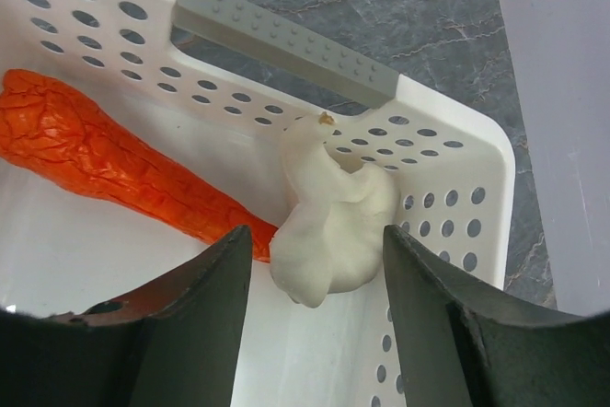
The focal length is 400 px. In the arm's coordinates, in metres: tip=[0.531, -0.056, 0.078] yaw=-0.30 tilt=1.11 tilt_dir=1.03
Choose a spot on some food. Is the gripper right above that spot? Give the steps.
Food: at (328, 241)
Going straight down, the gripper lands at: (293, 235)
Gap right in the picture ~ 0.019 m
Gap up in the picture ~ -0.003 m
Picture right, in the arm's axes = (cos(yaw), sin(yaw)) = (cos(-0.30), sin(-0.30)) = (0.955, -0.296)
Picture up, in the arm's axes = (-sin(yaw), cos(yaw)) = (0.296, 0.955)
Move = gap right * picture right + gap up * picture up = 0.019 * (0.955, -0.296) + (-0.003) * (0.296, 0.955) = (0.017, -0.008) m
New position = tip + move = (0.531, -0.056) + (0.017, -0.008) = (0.548, -0.064) m
Length of the move = sqrt(0.017**2 + (-0.008)**2) = 0.019 m
Lined up (within 0.02 m)? 0.019 < 0.02, so yes
